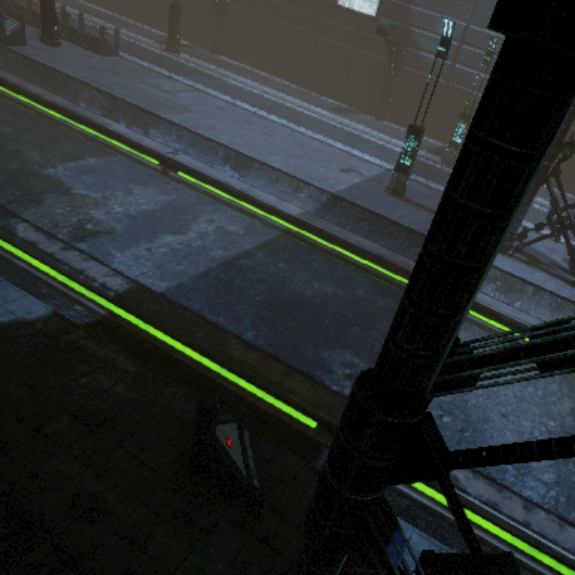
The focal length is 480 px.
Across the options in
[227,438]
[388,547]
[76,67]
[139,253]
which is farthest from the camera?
[76,67]

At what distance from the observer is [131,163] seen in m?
17.3

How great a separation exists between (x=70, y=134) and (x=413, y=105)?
18.5 meters

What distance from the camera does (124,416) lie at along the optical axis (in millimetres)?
6721

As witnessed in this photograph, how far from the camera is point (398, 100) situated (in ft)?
92.4

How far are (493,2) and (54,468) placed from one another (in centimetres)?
2785

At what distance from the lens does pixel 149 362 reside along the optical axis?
352 inches

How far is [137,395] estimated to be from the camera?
279 inches

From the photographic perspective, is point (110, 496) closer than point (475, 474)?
Yes

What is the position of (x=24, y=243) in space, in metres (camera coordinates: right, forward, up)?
(-5.19, 10.48, 0.84)

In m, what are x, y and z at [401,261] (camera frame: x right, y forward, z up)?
(3.35, 13.59, 0.74)

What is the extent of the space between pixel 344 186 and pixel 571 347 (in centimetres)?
1484

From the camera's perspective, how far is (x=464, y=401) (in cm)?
995

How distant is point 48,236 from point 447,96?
75.4ft

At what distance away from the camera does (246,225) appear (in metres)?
15.1

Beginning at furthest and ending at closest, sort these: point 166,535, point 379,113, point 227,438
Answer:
point 379,113 → point 227,438 → point 166,535

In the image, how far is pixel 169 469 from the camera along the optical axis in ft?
20.1

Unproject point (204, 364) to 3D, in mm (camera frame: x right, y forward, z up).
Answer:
(-1498, 9173, -1465)

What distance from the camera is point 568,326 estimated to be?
2.60 m

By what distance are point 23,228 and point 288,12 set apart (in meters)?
24.8

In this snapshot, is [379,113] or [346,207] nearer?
[346,207]

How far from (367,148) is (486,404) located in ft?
49.9
